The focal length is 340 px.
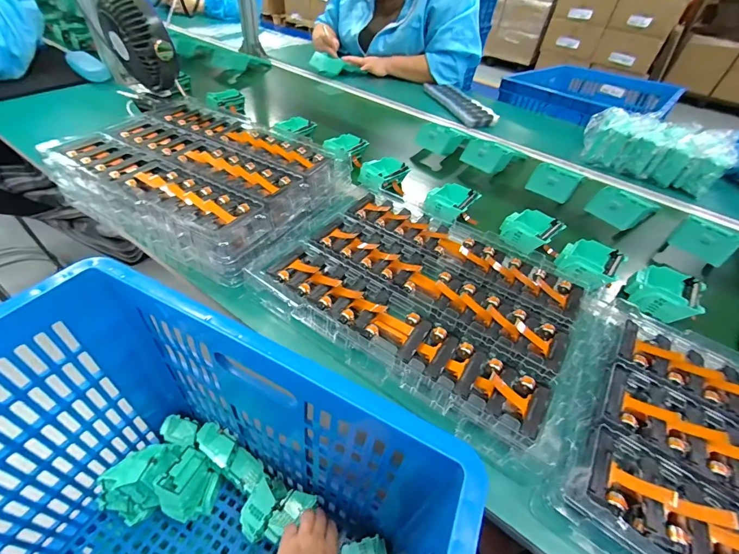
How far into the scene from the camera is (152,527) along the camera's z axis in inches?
21.05

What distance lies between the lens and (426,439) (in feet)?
0.958

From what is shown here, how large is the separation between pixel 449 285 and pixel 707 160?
0.748 meters

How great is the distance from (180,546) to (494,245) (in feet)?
2.158

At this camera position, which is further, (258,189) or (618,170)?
(618,170)

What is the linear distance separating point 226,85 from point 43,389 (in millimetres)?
995

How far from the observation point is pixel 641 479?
11.46 inches

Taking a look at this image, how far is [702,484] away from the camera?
0.291 metres

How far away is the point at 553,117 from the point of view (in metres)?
1.205

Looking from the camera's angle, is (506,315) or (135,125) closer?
(506,315)

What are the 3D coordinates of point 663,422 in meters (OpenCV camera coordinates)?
(0.282, 0.140, 0.329)

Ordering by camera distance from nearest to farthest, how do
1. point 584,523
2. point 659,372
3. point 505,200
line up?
point 584,523, point 659,372, point 505,200

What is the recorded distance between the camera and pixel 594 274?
1.617ft

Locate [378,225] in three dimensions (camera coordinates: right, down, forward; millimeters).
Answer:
(13, -77, 512)

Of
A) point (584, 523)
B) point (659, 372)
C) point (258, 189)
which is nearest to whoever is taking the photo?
point (584, 523)

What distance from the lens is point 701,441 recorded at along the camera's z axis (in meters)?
0.320

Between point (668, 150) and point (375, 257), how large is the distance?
2.607 ft

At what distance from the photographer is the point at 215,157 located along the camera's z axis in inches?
20.90

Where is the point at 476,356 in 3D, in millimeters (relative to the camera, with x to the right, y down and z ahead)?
(114, 84, 367)

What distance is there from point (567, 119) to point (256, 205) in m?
1.178

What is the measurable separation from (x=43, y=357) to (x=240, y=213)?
0.873ft

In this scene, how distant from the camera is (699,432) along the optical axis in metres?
0.323
